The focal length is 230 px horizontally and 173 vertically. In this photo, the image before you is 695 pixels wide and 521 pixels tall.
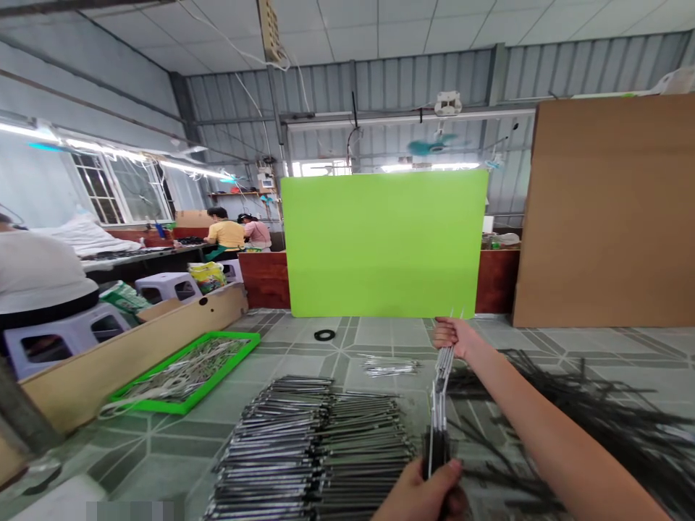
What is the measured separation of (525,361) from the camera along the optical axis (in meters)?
0.51

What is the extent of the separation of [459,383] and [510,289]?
50.0cm

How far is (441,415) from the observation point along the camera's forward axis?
302 mm

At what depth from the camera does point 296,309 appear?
31.67 inches

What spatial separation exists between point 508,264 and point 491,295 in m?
0.15

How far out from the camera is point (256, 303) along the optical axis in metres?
0.89

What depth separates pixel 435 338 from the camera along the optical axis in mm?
402

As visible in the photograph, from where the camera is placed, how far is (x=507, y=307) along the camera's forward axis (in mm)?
780

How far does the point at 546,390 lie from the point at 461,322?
24.3 centimetres

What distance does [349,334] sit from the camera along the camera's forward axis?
0.68 metres

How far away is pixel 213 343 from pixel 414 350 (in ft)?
1.79

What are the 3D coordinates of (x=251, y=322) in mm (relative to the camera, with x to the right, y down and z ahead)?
(-326, 282, 791)

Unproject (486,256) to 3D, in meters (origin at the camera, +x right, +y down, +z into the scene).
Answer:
(0.440, -0.018, 0.692)

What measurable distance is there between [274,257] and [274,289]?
0.17m

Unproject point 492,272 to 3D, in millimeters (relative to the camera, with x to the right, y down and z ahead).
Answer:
(472, 53, 708)

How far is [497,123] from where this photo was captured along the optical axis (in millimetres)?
3398

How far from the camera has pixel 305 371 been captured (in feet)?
1.72
